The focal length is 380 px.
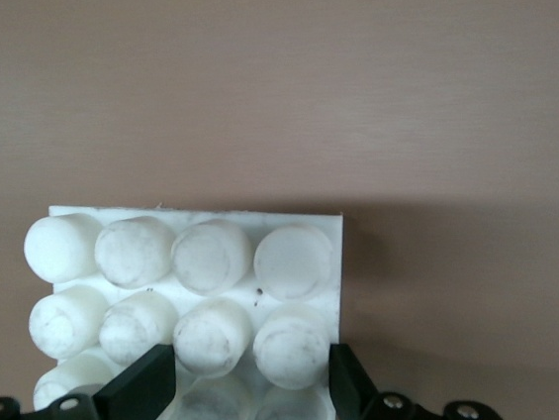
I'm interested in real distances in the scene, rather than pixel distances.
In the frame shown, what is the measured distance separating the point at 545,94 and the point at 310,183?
0.088m

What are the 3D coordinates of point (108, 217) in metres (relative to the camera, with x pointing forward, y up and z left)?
(0.156, -0.003, 0.070)

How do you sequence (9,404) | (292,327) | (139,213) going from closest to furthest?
1. (9,404)
2. (292,327)
3. (139,213)

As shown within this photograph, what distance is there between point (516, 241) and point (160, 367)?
0.447ft

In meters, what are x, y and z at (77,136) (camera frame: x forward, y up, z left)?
(0.168, 0.032, 0.089)

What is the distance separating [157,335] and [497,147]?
144 mm

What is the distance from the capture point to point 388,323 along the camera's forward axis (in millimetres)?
149

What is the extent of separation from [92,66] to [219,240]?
3.84 inches

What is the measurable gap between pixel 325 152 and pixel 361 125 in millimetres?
17

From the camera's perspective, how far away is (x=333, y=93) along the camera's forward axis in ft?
0.478

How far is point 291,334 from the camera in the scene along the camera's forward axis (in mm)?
132

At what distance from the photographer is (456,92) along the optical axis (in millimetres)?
138

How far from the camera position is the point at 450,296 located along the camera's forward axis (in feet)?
0.470

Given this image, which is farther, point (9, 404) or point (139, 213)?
point (139, 213)

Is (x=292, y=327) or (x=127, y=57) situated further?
(x=127, y=57)

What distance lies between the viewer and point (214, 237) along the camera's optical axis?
13.4 centimetres

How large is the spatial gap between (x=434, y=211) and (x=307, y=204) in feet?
0.157

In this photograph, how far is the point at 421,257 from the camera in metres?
0.144

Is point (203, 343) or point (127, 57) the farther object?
point (127, 57)

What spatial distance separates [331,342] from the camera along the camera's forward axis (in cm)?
14.4

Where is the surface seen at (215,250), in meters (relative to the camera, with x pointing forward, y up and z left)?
(0.134, -0.014, 0.022)

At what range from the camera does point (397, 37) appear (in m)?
0.140

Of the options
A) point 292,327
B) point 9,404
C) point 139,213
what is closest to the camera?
point 9,404
